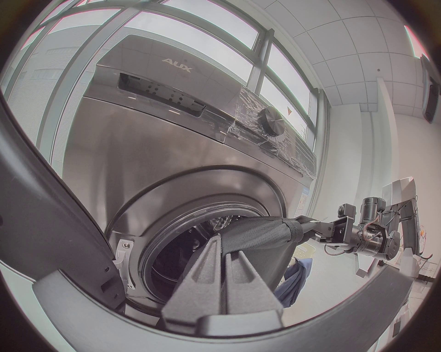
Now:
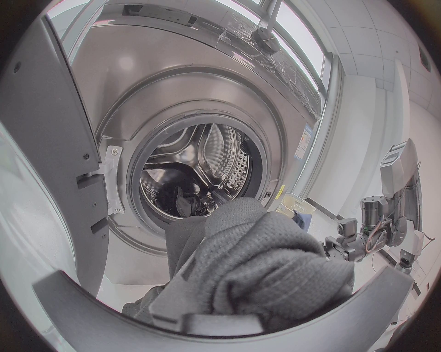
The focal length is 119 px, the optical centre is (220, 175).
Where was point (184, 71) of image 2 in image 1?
[193, 171]
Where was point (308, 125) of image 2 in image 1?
[306, 187]
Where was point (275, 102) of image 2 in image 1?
[277, 182]
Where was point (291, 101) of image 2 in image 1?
[291, 175]
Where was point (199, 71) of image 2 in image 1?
[209, 169]
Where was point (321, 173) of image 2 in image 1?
[318, 207]
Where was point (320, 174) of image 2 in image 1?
[317, 208]
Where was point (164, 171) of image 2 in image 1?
hidden
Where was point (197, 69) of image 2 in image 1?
[207, 168]
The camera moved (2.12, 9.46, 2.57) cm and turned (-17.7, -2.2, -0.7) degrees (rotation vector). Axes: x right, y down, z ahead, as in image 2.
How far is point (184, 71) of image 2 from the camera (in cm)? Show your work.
Same point in image 1: (193, 171)
Lens distortion: too large to triangulate
Estimated depth ≈ 13.5 cm
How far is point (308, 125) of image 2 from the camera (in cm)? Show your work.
Same point in image 1: (306, 187)
Lens distortion: too large to triangulate
Estimated depth ≈ 28.9 cm
